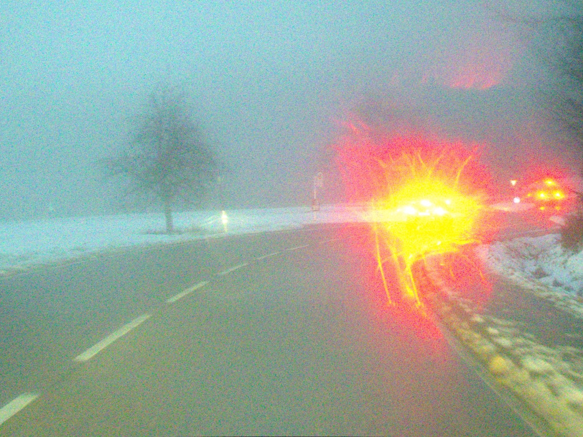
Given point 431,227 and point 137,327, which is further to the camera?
point 431,227

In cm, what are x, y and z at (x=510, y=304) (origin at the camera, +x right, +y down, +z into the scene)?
(293, 115, 1674)

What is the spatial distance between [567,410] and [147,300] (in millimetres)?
9427

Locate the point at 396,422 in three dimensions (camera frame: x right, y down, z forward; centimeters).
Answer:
(73, 141, 868)

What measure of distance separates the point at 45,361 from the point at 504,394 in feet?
13.0

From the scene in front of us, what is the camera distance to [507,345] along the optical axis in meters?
12.3

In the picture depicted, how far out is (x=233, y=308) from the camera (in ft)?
53.5

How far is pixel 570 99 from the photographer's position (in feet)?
126

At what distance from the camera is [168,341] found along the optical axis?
12765mm

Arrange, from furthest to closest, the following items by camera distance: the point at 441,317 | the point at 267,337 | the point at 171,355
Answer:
the point at 441,317 > the point at 267,337 > the point at 171,355

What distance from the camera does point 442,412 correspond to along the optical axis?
907 cm

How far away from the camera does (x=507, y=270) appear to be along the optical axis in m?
24.1

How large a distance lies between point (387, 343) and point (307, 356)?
1591mm

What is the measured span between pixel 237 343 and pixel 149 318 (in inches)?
83.5

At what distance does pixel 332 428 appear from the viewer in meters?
8.27

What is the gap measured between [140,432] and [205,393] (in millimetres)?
1665

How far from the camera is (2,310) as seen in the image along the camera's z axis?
15097mm

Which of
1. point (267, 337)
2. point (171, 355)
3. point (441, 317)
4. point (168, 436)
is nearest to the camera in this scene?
point (168, 436)

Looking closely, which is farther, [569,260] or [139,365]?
[569,260]

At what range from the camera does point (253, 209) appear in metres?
48.4

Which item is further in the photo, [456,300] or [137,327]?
[456,300]

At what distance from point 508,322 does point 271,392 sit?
5629mm

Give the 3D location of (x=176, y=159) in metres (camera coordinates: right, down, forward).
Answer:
(-5.35, -2.74, 58.23)
